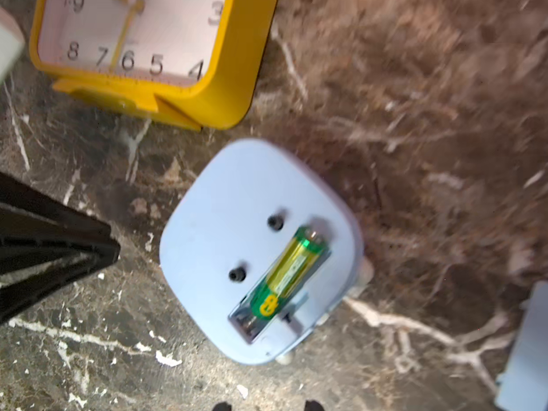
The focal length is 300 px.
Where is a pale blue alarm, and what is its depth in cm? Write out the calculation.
Pixel: (247, 247)
Endpoints: (192, 318), (324, 181)
Span in the image = √((324 - 192)² + (318 - 181)²) = 190 px
True span ≈ 9.1 cm
Depth = focal length × true span / span in the image = 300 × 9.1 / 190 = 14.4 cm
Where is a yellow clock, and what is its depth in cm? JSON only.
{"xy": [232, 64], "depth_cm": 15.8}
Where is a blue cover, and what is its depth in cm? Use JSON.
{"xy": [541, 353], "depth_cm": 13.3}
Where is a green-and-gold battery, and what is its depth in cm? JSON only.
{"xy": [284, 275], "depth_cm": 13.4}
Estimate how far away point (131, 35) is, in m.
0.18
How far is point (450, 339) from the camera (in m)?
0.15
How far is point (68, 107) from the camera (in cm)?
24.1
